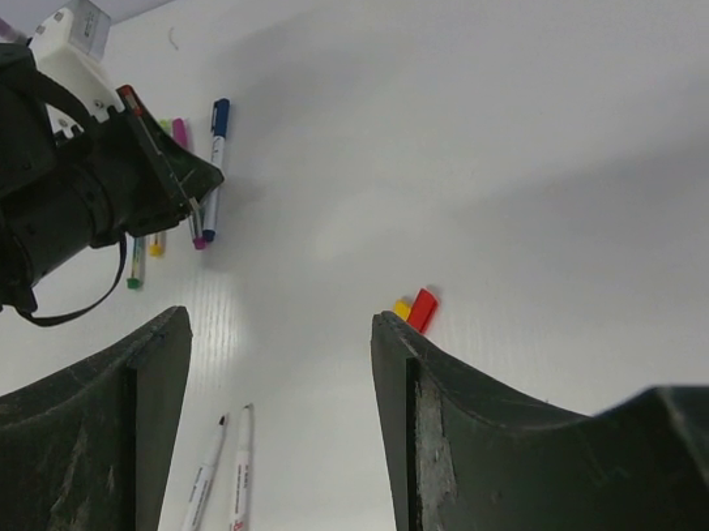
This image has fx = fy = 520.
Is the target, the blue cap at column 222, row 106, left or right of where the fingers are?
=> left
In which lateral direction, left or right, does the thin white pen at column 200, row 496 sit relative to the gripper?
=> left
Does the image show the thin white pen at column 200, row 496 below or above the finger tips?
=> below
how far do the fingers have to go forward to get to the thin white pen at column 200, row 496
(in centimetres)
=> around 2 centimeters
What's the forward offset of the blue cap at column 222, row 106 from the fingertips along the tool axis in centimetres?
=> around 33 centimeters
